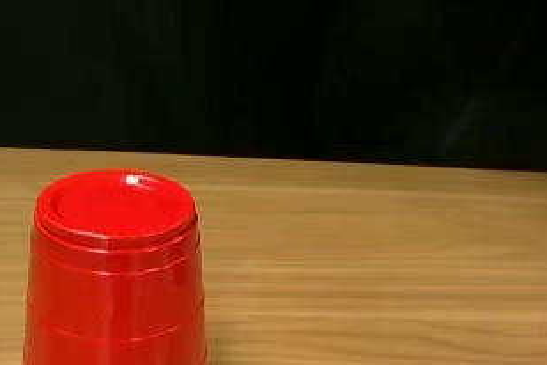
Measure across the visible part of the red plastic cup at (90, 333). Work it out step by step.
Physical size: about 7.1 cm
Opposite edges: (25, 333), (204, 333)
Size in pixels = 204 - 25 = 179 px
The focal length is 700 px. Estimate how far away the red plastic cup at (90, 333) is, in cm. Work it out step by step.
Distance from the camera = focal length * physical size / size in pixels = 700 * 7.1 / 179 = 27.8 cm
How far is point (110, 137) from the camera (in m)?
0.681
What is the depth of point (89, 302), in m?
0.252
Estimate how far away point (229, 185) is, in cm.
56.8
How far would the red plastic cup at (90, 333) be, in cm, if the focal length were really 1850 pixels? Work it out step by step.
Distance from the camera = focal length * physical size / size in pixels = 1850 * 7.1 / 179 = 73.4 cm
